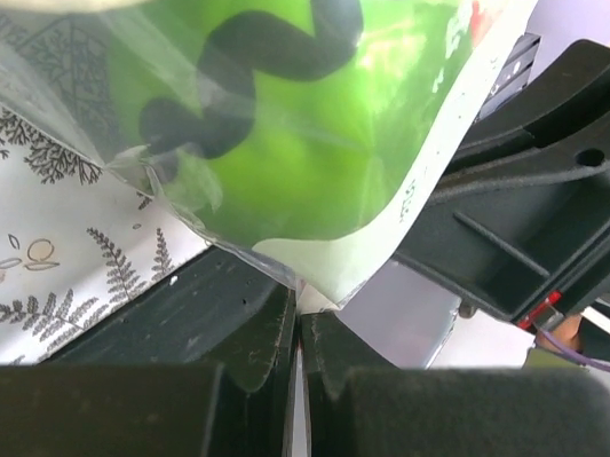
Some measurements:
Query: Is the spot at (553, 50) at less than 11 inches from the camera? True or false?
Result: False.
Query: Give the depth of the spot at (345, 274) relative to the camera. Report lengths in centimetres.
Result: 10.3 centimetres.
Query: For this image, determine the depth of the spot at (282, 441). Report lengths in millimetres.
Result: 61 millimetres.
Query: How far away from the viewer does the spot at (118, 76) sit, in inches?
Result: 3.1 inches.
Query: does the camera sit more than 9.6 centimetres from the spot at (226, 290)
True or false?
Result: True.
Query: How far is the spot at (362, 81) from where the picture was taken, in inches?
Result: 3.1 inches.
